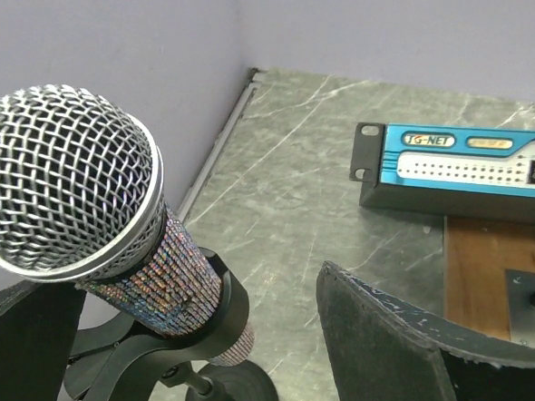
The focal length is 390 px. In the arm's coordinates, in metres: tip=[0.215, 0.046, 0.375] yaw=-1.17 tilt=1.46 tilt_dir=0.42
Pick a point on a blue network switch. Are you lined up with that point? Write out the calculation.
Blue network switch: at (488, 177)
Going straight down, the gripper lands at: (201, 266)
Error right in the picture ≈ 0.173 m
Error up in the picture ≈ 0.100 m
Picture right, in the arm's axes = (cos(yaw), sin(yaw)) = (cos(-1.17), sin(-1.17)) = (0.390, -0.921)
Picture up, in the arm's axes = (-sin(yaw), cos(yaw)) = (0.921, 0.390)
Move = error right × picture right + error up × picture up = 0.173 × (0.390, -0.921) + 0.100 × (0.921, 0.390) = (0.160, -0.120) m
Goal = tip + move = (0.215, 0.046) + (0.160, -0.120) = (0.375, -0.074) m
Length of the move = √(0.160² + (-0.120)²) = 0.200 m
Lined up (within 0.02 m)? 0.200 ≥ 0.02, so no
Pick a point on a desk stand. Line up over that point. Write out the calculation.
Desk stand: at (238, 399)
Going straight down, the gripper lands at: (201, 266)
Error right in the picture ≈ -0.027 m (measured in the arm's xy plane; from this camera angle, the point appears right of the landing spot)
Error up in the picture ≈ 0.001 m
Picture right, in the arm's axes = (cos(yaw), sin(yaw)) = (cos(-1.17), sin(-1.17)) = (0.390, -0.921)
Picture up, in the arm's axes = (-sin(yaw), cos(yaw)) = (0.921, 0.390)
Move = error right × picture right + error up × picture up = -0.027 × (0.390, -0.921) + 0.001 × (0.921, 0.390) = (-0.010, 0.025) m
Goal = tip + move = (0.215, 0.046) + (-0.010, 0.025) = (0.205, 0.071) m
Length of the move = √((-0.010)² + 0.025²) = 0.027 m
Lined up before moving (within 0.02 m)? 0.027 ≥ 0.02, so no
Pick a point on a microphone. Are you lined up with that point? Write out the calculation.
Microphone: at (62, 177)
Going straight down, the gripper lands at: (201, 266)
Error right in the picture ≈ -0.018 m
Error up in the picture ≈ -0.010 m (measured in the arm's xy plane; from this camera angle, the point appears above the landing spot)
Picture right, in the arm's axes = (cos(yaw), sin(yaw)) = (cos(-1.17), sin(-1.17)) = (0.390, -0.921)
Picture up, in the arm's axes = (-sin(yaw), cos(yaw)) = (0.921, 0.390)
Move = error right × picture right + error up × picture up = -0.018 × (0.390, -0.921) + (-0.010) × (0.921, 0.390) = (-0.016, 0.013) m
Goal = tip + move = (0.215, 0.046) + (-0.016, 0.013) = (0.199, 0.059) m
Length of the move = √((-0.016)² + 0.013²) = 0.021 m
Lined up (within 0.02 m)? 0.021 ≥ 0.02, so no
